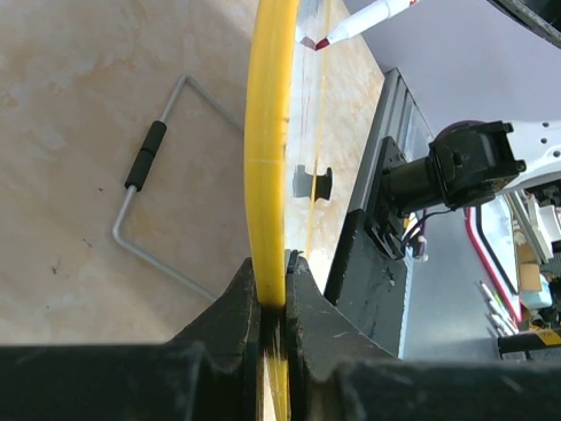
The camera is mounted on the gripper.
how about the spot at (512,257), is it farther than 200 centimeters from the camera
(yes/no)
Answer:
no
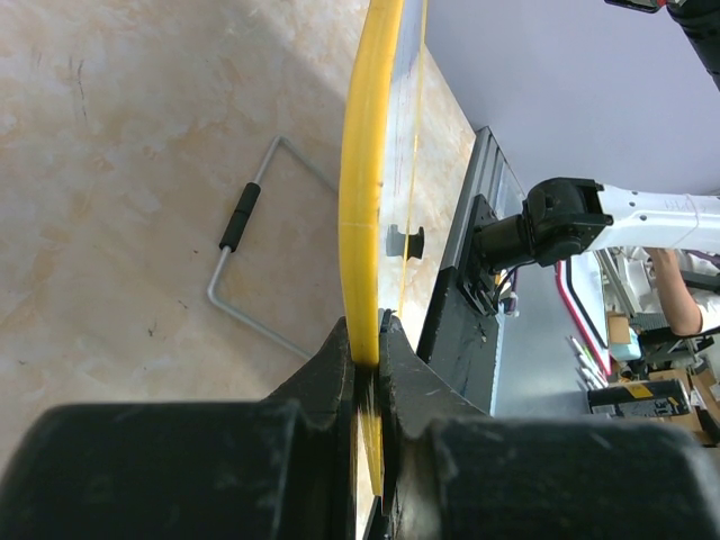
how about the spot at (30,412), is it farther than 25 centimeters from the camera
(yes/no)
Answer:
no
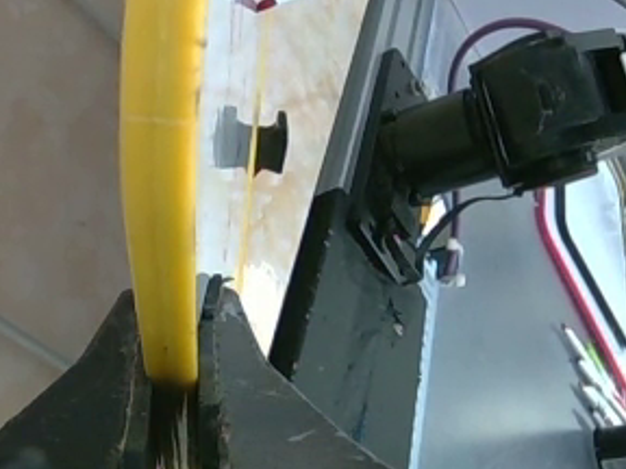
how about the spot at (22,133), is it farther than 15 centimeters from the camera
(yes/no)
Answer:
yes
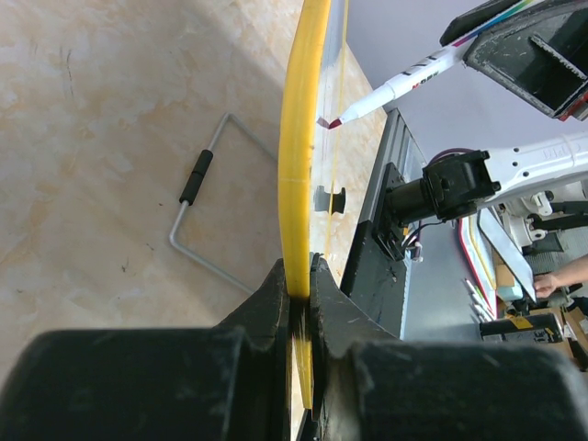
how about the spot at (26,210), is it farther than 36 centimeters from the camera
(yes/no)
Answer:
no
